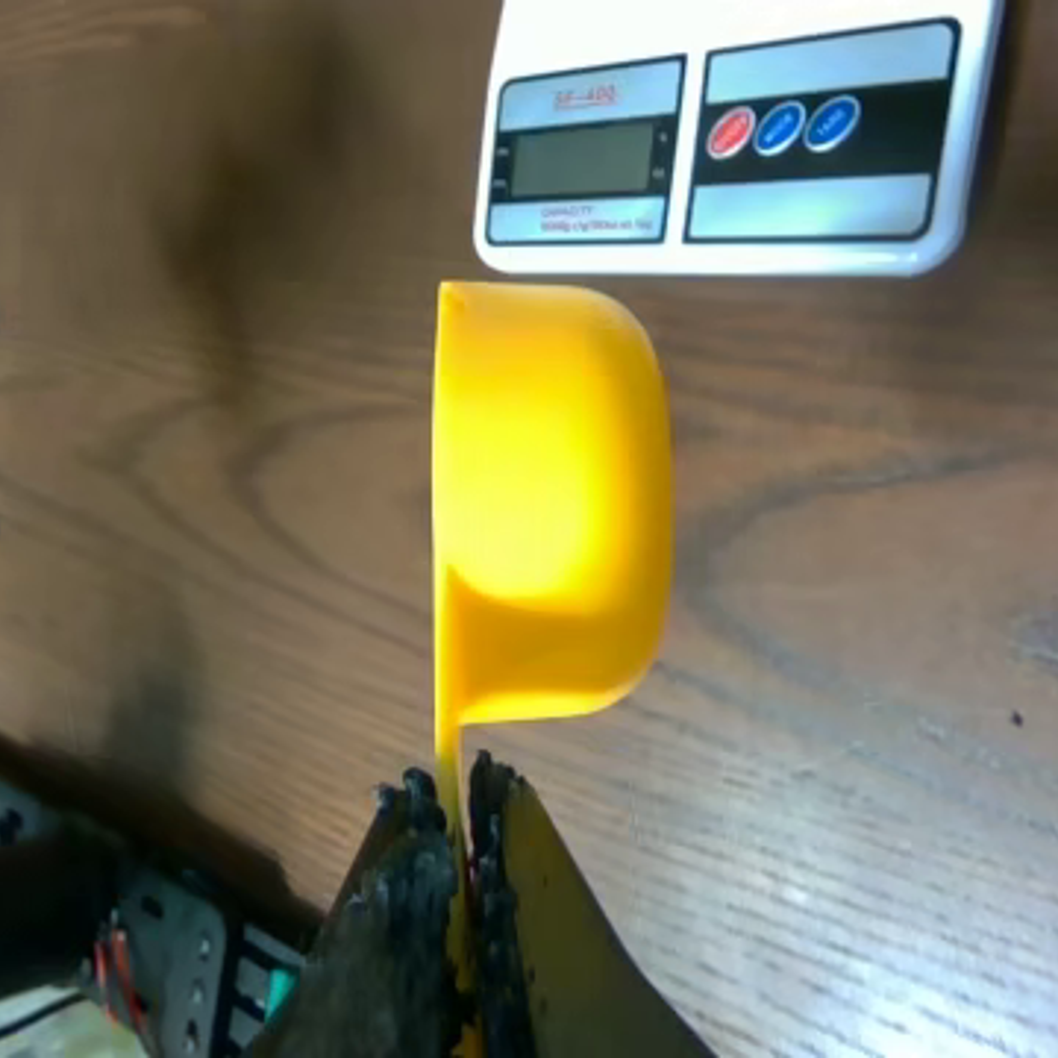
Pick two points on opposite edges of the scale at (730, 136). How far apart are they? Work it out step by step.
Actual size ≈ 15.2 cm
Opposite edges: (483, 138), (985, 138)
Size in the image = 985 − 483 = 502 px
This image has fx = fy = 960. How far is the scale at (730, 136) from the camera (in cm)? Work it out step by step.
Distance = focal length × actual size ÷ size in the image = 960 × 15.2 ÷ 502 = 29.1 cm
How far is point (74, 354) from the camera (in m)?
0.506
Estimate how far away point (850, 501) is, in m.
0.260
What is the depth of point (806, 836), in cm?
25.9
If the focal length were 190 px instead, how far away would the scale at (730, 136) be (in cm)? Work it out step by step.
Distance = focal length × actual size ÷ size in the image = 190 × 15.2 ÷ 502 = 5.8 cm
